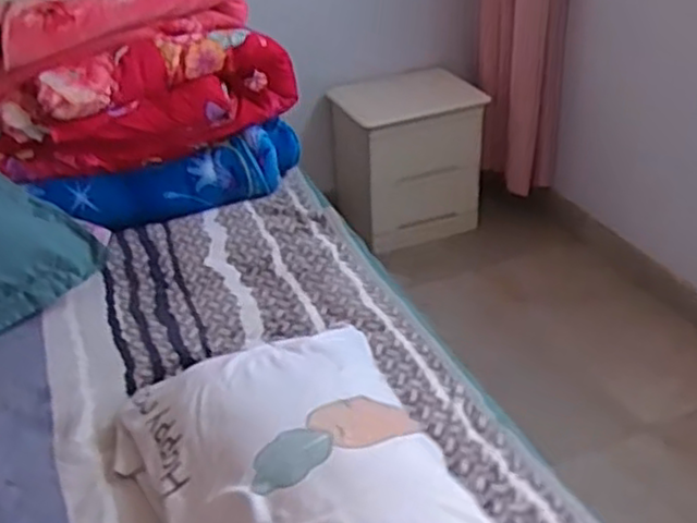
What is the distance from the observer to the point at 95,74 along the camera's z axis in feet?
5.170

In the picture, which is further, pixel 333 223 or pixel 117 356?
pixel 333 223

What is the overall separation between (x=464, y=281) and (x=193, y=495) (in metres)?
1.655

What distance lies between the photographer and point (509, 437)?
1115 mm

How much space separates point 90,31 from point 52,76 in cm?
13.4

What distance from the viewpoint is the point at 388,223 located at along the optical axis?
2.450 m

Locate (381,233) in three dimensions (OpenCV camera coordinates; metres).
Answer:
(0.101, -0.086, 2.445)

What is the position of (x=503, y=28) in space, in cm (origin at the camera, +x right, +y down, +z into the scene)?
(47.2, -71.0, 242.9)

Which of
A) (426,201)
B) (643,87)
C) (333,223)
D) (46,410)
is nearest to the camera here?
(46,410)

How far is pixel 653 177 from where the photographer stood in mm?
2298

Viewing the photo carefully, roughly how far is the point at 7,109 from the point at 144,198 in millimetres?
324

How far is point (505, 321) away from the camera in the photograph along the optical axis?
237.6cm

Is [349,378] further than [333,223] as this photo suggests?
No

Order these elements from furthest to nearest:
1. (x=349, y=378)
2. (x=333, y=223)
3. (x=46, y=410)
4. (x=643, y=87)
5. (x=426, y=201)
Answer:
(x=426, y=201) → (x=643, y=87) → (x=333, y=223) → (x=46, y=410) → (x=349, y=378)

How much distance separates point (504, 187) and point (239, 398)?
1.790 metres

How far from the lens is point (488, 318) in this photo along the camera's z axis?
2376mm

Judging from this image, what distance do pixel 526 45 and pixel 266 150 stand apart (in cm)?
106.3

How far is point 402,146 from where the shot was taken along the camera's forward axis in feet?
7.756

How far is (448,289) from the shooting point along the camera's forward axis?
2.456 metres

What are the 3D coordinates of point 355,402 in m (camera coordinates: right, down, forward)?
(0.008, 0.179, 1.009)

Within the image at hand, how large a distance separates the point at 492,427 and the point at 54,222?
873mm

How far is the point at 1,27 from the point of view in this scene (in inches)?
61.71
